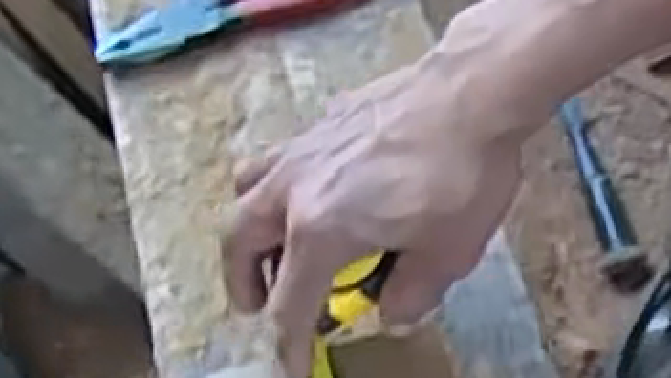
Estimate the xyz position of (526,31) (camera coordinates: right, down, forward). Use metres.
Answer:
(0.072, -0.059, 0.483)

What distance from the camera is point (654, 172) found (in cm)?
135.1

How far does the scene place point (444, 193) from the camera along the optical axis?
49.7 cm

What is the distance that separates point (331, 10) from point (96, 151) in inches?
16.87

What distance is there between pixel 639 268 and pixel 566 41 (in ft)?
2.82

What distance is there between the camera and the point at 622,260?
1.29 meters

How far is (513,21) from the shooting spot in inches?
19.20

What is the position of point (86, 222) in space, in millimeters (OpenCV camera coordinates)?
(-204, 27, 1082)

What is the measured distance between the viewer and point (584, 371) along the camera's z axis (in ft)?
4.08

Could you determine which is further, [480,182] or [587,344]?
[587,344]

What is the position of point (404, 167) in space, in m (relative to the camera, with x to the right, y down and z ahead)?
(0.027, -0.009, 0.501)

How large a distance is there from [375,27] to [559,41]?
0.26 m

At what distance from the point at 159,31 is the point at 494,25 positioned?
0.894 ft

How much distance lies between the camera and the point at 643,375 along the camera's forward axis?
1146mm

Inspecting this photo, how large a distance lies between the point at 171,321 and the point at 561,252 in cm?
72.0

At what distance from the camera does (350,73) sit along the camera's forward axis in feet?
2.36

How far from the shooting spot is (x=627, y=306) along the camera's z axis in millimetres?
1292

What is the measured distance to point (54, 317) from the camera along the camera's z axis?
1127 mm

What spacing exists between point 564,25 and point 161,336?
27.6cm
